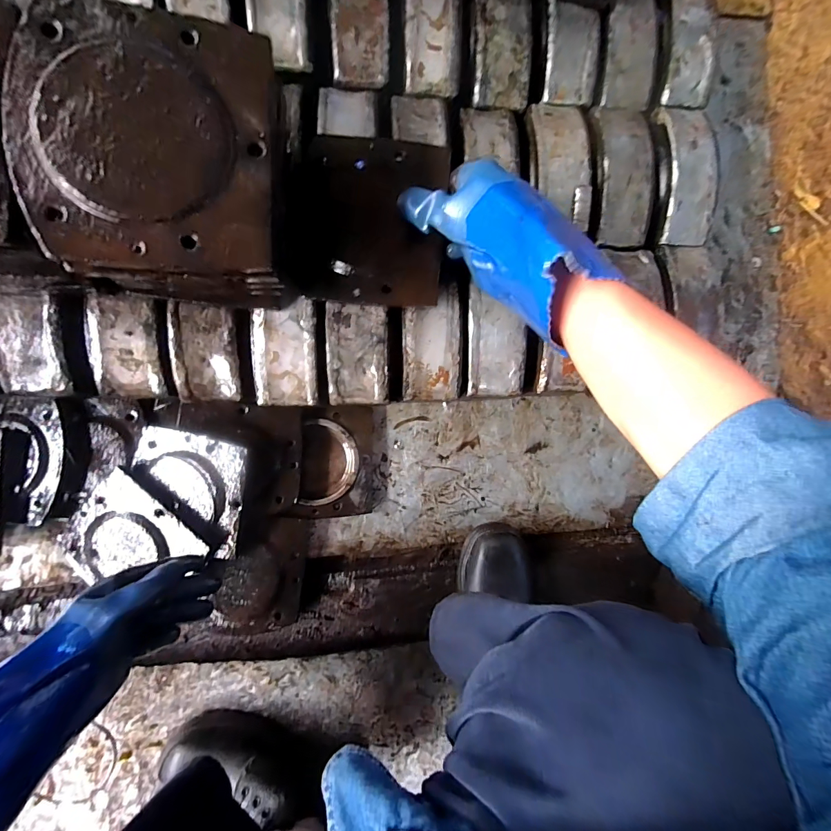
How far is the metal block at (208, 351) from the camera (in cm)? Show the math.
Endpoints: (198, 303), (207, 400)
Real size ≈ 9.6 cm
Size in pixels = sqrt((207 - 198)^2 + (400 - 303)^2) = 97 px
Focal length ≈ 390 px
Depth = focal length * real size / size in pixels = 390 * 9.6 / 97 = 38.6 cm
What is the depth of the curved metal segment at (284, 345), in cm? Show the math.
Endpoints: (300, 297), (301, 405)
Real size ≈ 10.6 cm
Size in pixels = sqrt((301 - 300)^2 + (405 - 297)^2) = 108 px
Depth = focal length * real size / size in pixels = 390 * 10.6 / 108 = 38.3 cm
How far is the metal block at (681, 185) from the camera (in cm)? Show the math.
Endpoints: (684, 109), (689, 246)
Real size ≈ 15.9 cm
Size in pixels = sqrt((689 - 684)^2 + (246 - 109)^2) = 137 px
Depth = focal length * real size / size in pixels = 390 * 15.9 / 137 = 45.3 cm
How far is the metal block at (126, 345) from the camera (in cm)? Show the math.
Endpoints: (119, 294), (133, 398)
Real size ≈ 10.0 cm
Size in pixels = sqrt((133 - 119)^2 + (398 - 294)^2) = 105 px
Depth = focal length * real size / size in pixels = 390 * 10.0 / 105 = 37.1 cm
